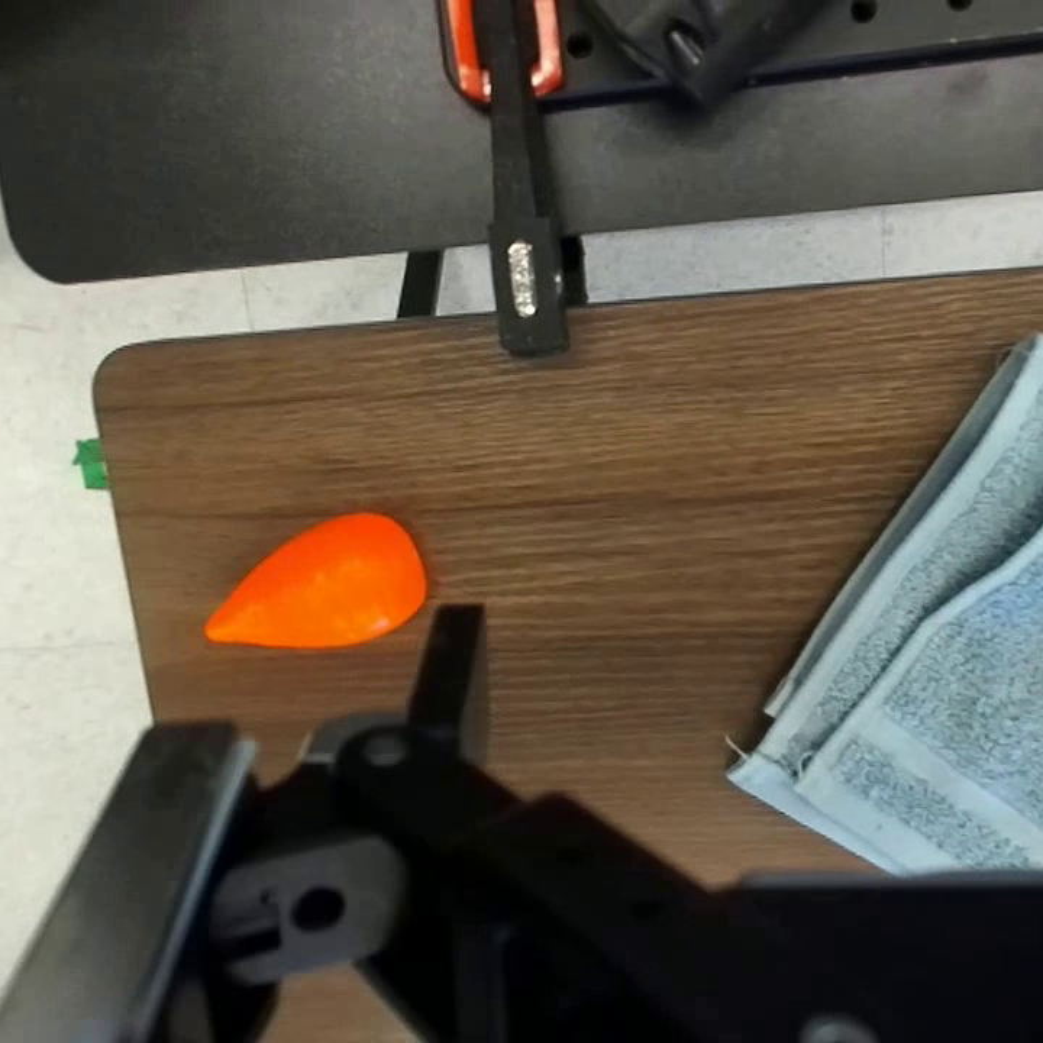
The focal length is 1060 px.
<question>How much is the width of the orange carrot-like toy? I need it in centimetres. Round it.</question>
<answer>4 cm</answer>
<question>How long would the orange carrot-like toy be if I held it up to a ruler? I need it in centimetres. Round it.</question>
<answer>7 cm</answer>
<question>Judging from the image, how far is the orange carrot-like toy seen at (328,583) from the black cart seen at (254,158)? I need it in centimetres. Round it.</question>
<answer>14 cm</answer>
